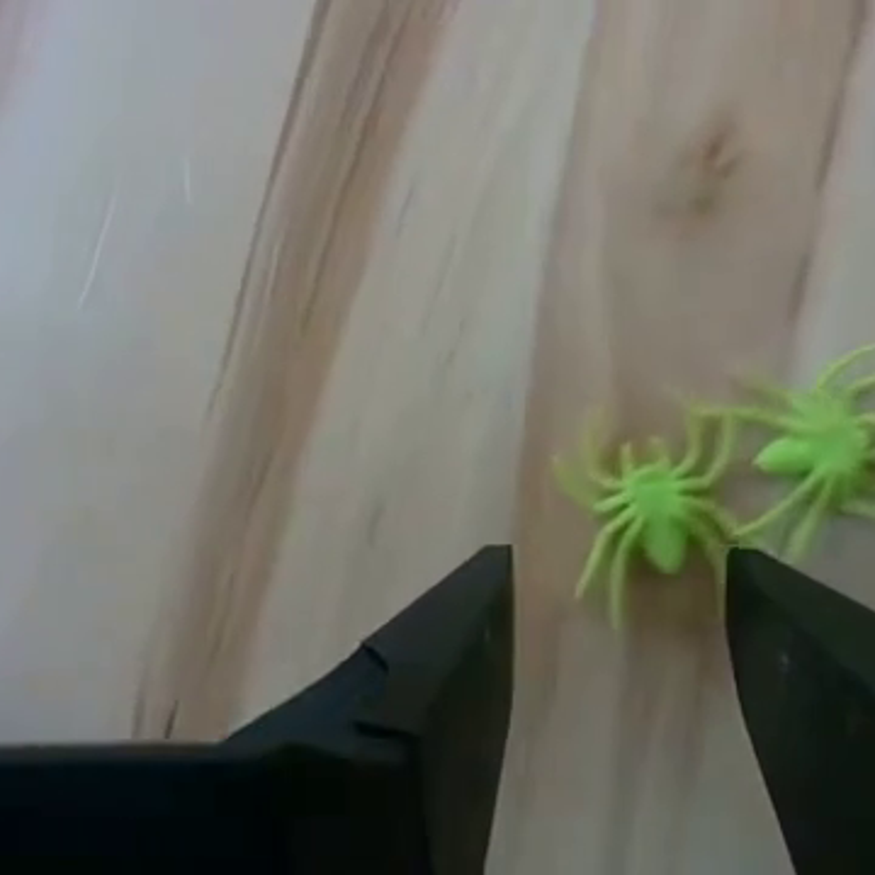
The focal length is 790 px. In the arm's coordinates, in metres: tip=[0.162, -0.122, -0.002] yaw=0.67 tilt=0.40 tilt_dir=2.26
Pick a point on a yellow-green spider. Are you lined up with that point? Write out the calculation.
Yellow-green spider: pixel (652, 506)
Where the gripper would land: (619, 575)
Offset right in the picture ~ 0.004 m
Offset up in the picture ~ 0.010 m
Picture right, in the arm's axes = (cos(yaw), sin(yaw)) = (cos(0.67), sin(0.67)) = (0.784, 0.621)
Picture up, in the arm's axes = (-sin(yaw), cos(yaw)) = (-0.621, 0.784)
Move = offset right * picture right + offset up * picture up = 0.004 * (0.784, 0.621) + 0.010 * (-0.621, 0.784) = (-0.003, 0.010) m
Goal = tip + move = (0.162, -0.122) + (-0.003, 0.010) = (0.159, -0.112) m
Length of the move = sqrt((-0.003)**2 + 0.010**2) = 0.010 m
Lined up (within 0.02 m)? 0.010 < 0.02, so yes
